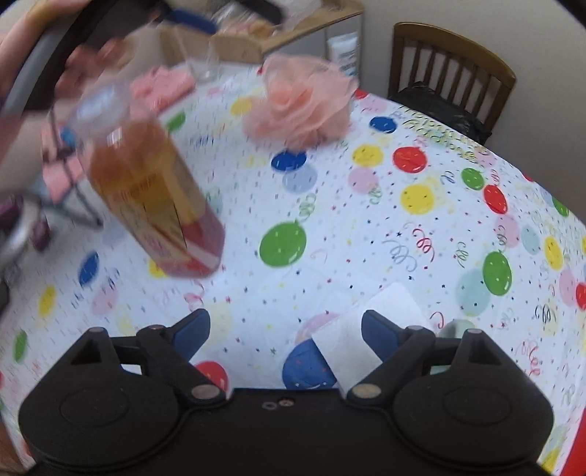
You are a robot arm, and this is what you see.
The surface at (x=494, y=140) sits 0.787 m from the camera.
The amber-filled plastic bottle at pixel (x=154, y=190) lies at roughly 0.157 m from the camera.
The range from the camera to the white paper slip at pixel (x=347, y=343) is 0.191 m.
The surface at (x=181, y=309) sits 0.247 m from the camera.
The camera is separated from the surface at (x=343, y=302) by 0.239 m.
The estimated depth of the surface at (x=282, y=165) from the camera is 0.322 m.
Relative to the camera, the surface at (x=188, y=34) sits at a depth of 0.361 m.
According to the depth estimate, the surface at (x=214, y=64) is 0.437 m from the camera.
